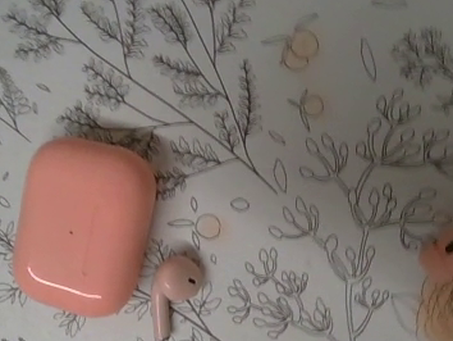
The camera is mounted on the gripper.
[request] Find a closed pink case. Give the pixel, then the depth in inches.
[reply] (83, 224), 6.4 inches
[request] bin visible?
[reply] No
